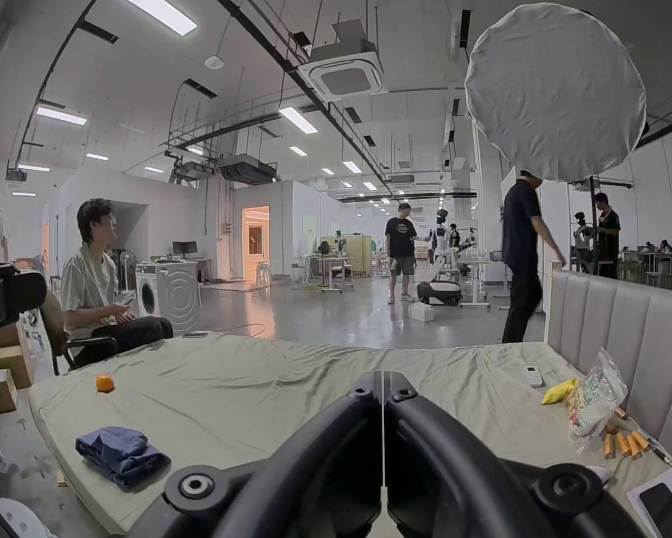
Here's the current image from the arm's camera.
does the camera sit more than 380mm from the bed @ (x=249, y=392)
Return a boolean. true
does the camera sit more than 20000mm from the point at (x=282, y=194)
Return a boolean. false
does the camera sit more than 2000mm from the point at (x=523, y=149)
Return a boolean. false
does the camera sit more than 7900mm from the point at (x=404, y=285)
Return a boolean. false
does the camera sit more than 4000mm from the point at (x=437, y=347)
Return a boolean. false
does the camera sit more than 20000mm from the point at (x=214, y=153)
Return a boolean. false
